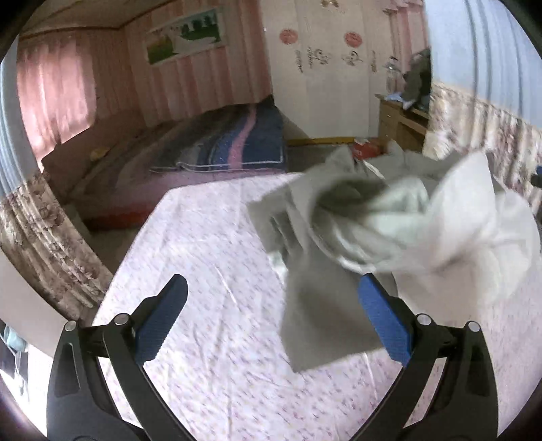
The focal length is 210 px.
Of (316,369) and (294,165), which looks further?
(294,165)

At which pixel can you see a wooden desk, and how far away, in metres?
[400, 126], 1.427 metres

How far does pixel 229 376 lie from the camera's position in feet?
0.548

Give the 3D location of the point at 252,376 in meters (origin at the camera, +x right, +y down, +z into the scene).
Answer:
(-0.019, 0.160, 0.167)

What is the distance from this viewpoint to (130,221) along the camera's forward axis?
58.89 inches

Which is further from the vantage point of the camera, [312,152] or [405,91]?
[312,152]

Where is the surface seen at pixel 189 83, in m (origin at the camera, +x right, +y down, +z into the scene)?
(-1.206, -1.961, 2.445)

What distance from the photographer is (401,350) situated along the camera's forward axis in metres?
0.056

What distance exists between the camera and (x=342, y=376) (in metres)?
0.154

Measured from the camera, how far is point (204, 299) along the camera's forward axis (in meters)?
0.245

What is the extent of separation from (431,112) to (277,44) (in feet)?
6.993

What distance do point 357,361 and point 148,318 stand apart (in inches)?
7.79

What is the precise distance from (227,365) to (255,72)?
10.197 feet

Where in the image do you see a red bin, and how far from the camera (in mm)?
(364, 149), 1787 mm

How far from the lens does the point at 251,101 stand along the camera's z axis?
105.88 inches

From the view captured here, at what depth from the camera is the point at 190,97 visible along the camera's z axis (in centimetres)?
258.8

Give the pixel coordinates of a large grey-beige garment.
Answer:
(390, 217)

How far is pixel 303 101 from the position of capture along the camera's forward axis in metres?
2.177

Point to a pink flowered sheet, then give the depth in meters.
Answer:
(203,237), 0.337 meters

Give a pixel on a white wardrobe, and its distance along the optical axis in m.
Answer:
[322, 68], 1.900 m

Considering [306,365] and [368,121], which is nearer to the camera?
[306,365]

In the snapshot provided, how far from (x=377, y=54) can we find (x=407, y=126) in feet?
3.946
